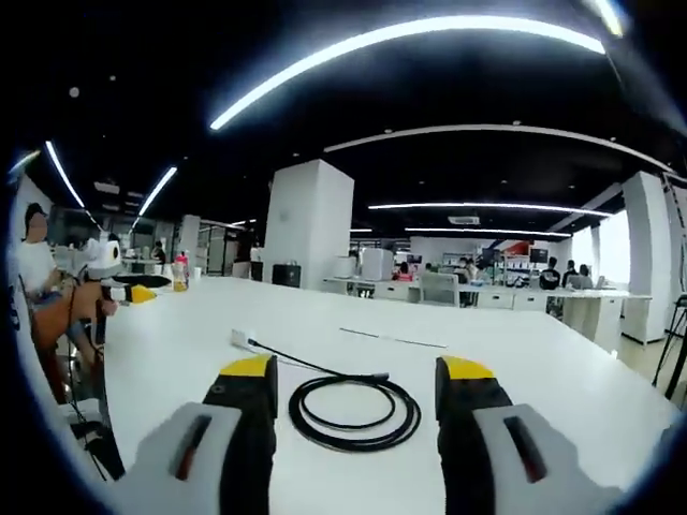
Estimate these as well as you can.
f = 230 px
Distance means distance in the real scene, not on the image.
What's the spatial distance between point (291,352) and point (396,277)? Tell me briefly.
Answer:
Estimated: 9.4 ft.
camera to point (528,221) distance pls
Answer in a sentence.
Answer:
I'd say 14.8 ft.
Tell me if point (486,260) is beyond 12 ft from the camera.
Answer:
yes
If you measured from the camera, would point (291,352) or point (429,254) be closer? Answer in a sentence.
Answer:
Pretty sure it's point (291,352).
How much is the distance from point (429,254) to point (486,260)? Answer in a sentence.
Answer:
The distance is about 4.8 ft.
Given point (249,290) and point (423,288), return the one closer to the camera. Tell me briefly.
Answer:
point (249,290)
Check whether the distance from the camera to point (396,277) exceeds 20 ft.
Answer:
no
